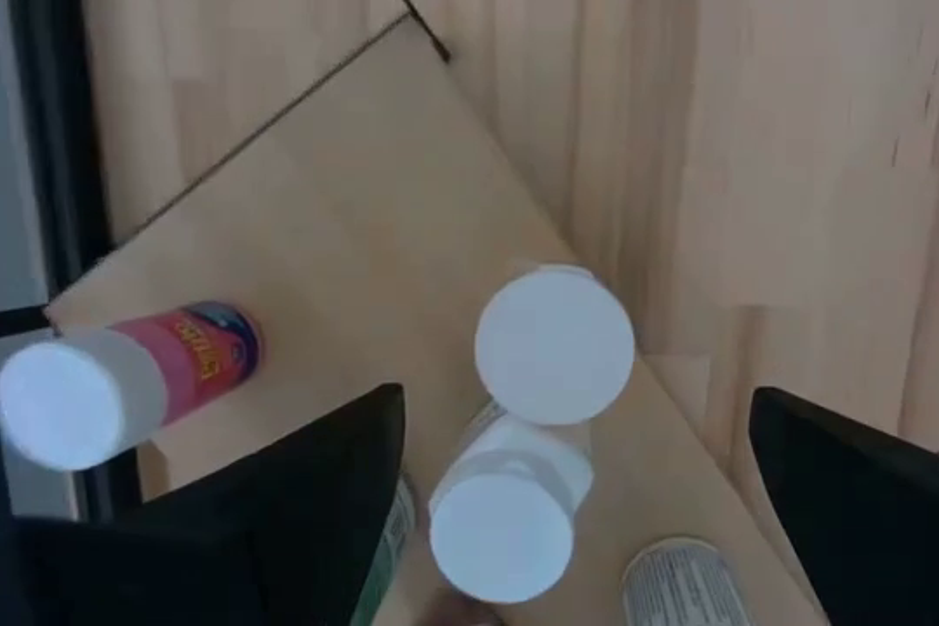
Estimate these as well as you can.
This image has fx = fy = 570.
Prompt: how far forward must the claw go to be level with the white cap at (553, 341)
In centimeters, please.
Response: 4.9

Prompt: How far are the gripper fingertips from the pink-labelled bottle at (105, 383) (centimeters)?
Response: 13.9

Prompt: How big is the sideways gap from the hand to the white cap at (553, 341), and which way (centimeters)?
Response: left 0.6

